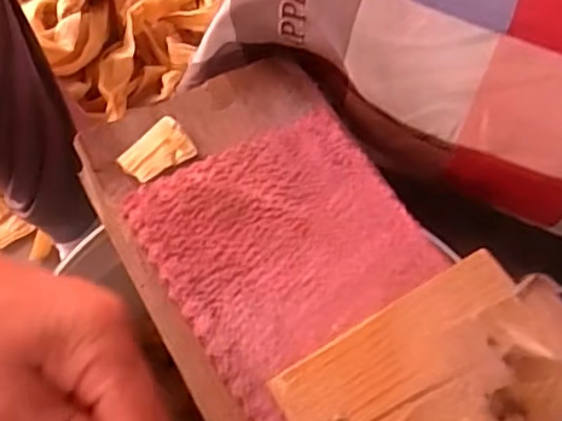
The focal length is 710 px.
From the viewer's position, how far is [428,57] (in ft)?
1.40

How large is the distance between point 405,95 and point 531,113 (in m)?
0.07

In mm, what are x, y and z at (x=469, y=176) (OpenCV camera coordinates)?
(117, -23, 480)

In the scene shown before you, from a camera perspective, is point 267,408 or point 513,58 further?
point 513,58

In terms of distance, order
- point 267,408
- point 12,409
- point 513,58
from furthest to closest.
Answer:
point 513,58, point 267,408, point 12,409

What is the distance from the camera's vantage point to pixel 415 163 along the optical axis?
496 mm

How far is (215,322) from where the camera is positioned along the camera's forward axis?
0.39 m

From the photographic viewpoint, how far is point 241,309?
392 mm

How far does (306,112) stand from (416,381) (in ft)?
0.58

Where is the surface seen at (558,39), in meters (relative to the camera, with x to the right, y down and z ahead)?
(0.147, -0.094, 0.408)

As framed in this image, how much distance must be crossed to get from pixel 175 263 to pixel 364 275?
0.11 metres

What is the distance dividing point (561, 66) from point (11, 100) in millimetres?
343

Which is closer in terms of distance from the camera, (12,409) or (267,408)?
(12,409)

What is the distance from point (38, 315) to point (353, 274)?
8.96 inches

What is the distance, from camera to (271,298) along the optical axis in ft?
1.31

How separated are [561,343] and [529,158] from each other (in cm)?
18.7

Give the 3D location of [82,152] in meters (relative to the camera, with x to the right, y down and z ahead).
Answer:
(-0.121, -0.035, 0.416)

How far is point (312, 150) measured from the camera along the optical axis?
44.7cm

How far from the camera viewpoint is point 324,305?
40.4 centimetres

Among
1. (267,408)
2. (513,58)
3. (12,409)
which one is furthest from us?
(513,58)

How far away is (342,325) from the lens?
0.40m

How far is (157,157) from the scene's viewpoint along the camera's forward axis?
1.391 ft
